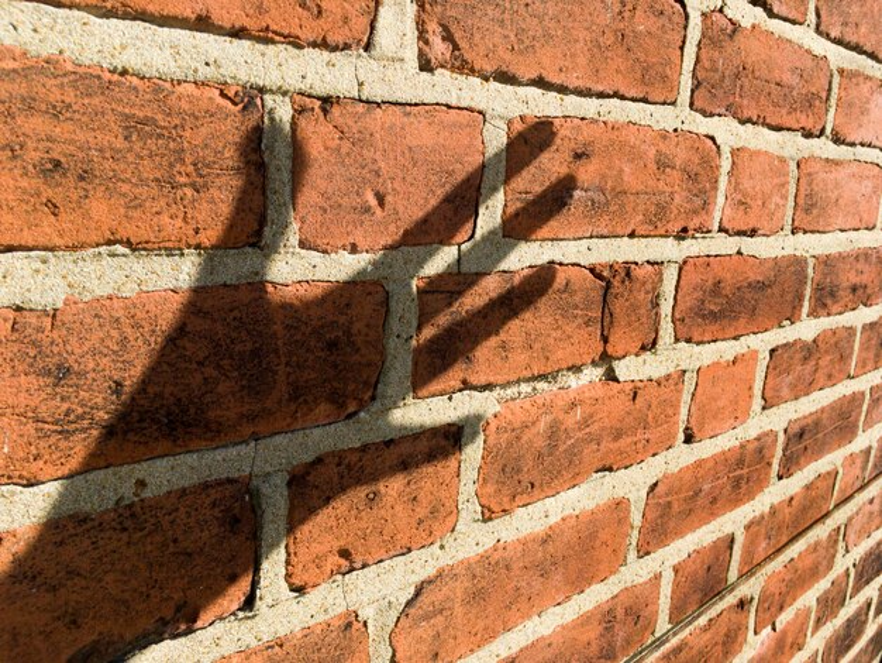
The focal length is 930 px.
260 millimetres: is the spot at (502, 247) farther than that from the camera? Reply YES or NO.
YES

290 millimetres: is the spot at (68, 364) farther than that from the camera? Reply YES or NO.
YES

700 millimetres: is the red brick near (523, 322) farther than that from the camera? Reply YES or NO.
NO

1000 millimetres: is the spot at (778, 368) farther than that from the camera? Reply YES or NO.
NO

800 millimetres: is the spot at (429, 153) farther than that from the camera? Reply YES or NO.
NO

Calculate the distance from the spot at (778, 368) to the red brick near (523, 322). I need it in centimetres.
32.4 centimetres

